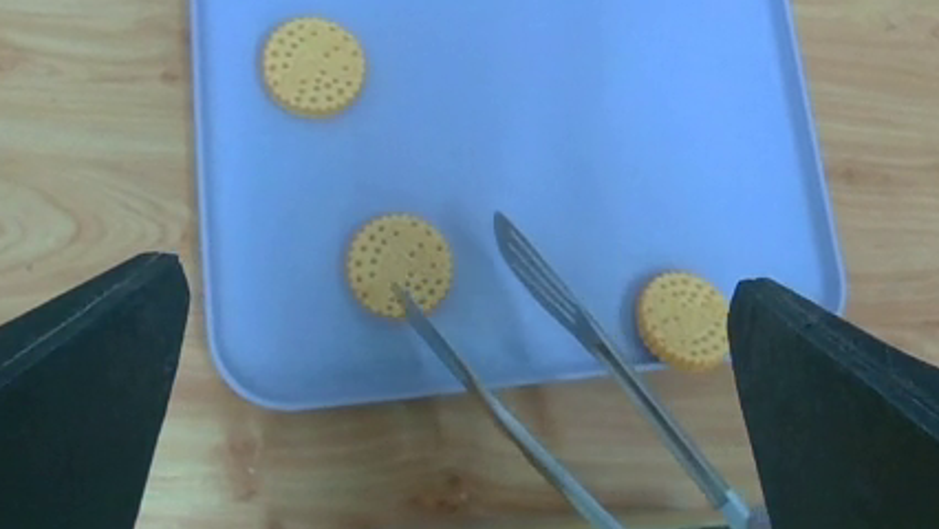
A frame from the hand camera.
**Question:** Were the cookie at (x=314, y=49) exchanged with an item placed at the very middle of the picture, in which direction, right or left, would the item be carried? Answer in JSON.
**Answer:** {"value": "left"}

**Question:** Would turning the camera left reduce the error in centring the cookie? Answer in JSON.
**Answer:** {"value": "yes"}

